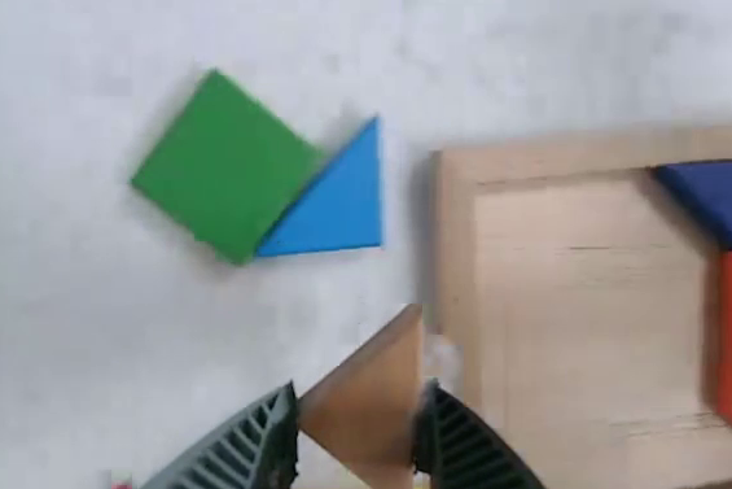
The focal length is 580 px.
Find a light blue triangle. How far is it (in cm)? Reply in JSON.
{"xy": [337, 204], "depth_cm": 15.6}
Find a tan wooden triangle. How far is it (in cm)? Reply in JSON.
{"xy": [368, 405], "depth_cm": 11.5}
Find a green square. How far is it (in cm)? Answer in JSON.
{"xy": [226, 165], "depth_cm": 15.1}
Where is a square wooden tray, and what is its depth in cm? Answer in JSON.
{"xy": [547, 344], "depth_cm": 17.3}
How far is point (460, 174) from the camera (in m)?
0.164
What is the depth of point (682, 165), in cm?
16.5
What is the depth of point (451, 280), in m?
0.169
